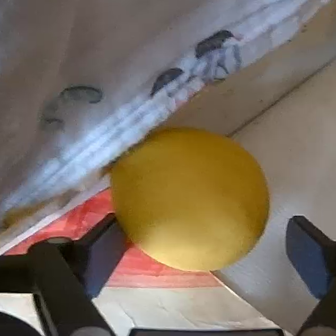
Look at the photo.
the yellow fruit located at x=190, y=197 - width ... 0.053 m
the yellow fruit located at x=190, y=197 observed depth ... 0.121 m
